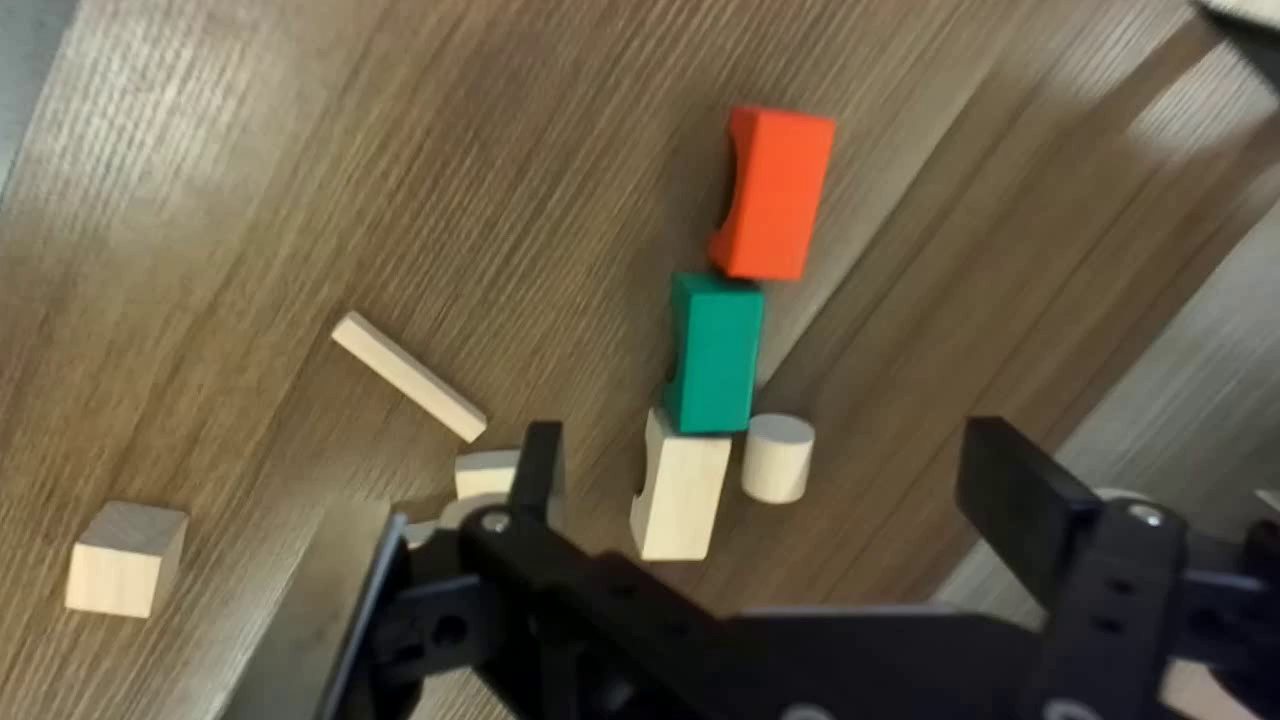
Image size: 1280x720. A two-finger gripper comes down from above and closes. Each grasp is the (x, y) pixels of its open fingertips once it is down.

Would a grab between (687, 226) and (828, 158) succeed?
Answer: Yes

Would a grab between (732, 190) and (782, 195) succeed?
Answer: No

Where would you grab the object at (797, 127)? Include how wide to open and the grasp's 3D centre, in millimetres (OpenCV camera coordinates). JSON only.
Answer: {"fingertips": [[686, 179], [825, 205]], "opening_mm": 60, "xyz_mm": [46, -68, 292]}

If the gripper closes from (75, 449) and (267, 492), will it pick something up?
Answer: No

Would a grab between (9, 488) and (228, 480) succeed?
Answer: No

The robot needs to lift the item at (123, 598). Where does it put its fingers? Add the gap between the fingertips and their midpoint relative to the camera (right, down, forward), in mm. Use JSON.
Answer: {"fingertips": [[63, 534], [210, 559]], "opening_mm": 53, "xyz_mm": [-204, 75, 297]}

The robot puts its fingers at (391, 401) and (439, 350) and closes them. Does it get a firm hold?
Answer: Yes

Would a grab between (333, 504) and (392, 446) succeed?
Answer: No

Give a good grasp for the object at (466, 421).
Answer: [[388, 402], [442, 347]]

